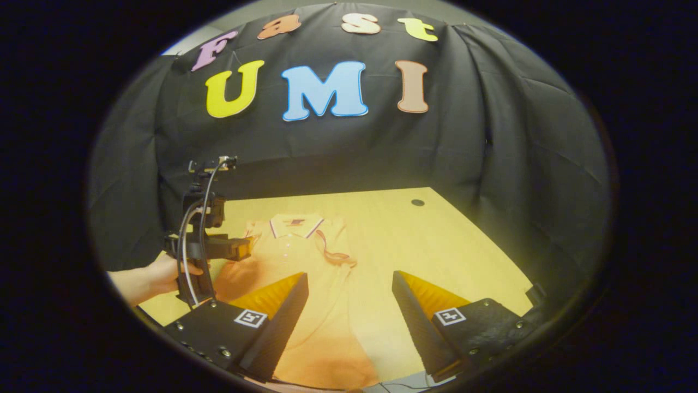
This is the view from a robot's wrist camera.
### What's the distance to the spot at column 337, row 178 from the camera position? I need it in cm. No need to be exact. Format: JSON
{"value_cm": 73}

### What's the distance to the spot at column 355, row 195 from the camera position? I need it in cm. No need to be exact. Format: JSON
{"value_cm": 71}

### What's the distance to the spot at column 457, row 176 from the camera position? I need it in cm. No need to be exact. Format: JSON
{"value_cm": 70}

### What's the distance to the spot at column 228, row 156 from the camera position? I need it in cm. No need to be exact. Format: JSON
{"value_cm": 63}

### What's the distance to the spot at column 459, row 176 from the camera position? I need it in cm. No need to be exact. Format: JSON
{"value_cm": 70}

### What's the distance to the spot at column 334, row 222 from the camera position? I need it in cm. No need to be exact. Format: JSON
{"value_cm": 51}

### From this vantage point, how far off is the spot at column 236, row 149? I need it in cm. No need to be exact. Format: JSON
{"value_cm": 62}

